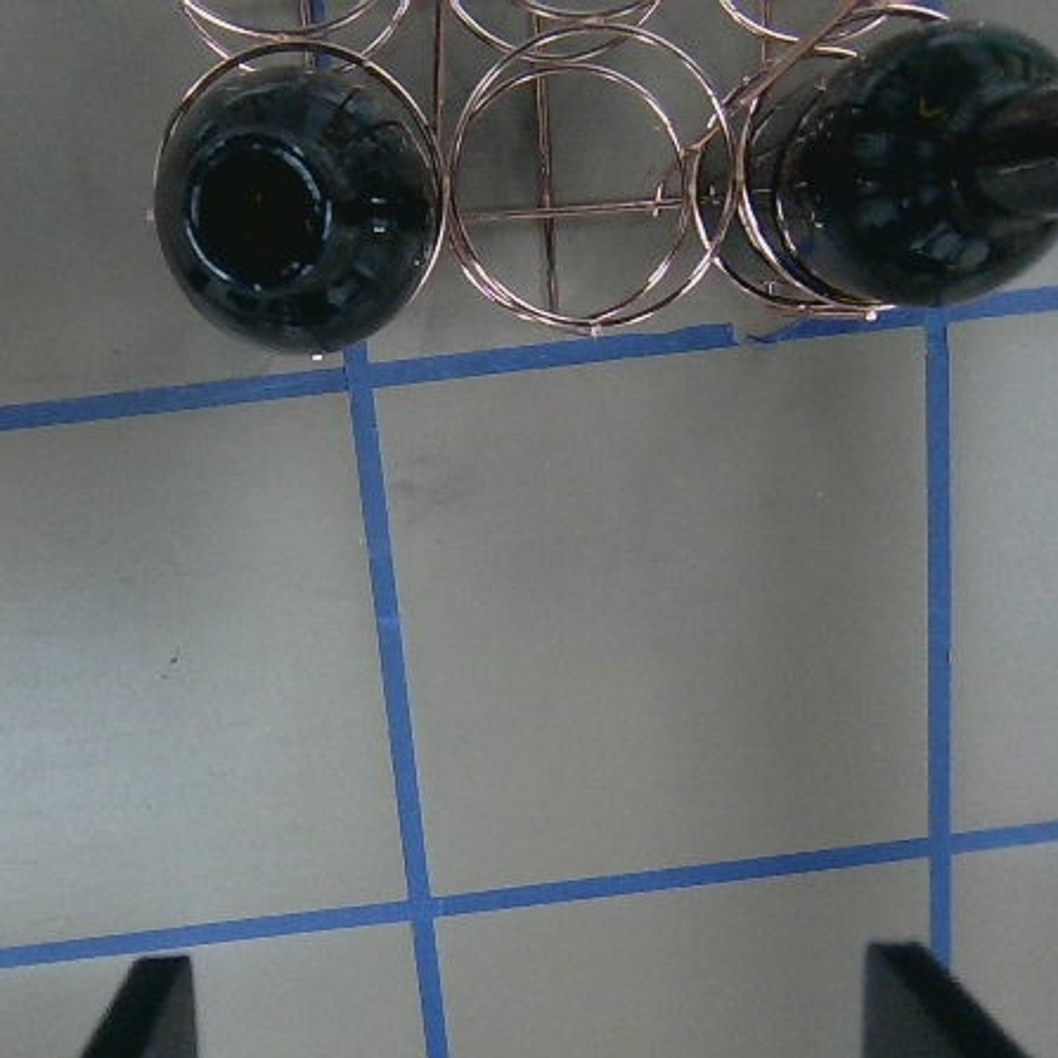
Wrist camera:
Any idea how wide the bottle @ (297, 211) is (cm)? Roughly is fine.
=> about 7 cm
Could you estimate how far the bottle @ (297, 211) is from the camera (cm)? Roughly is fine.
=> about 19 cm
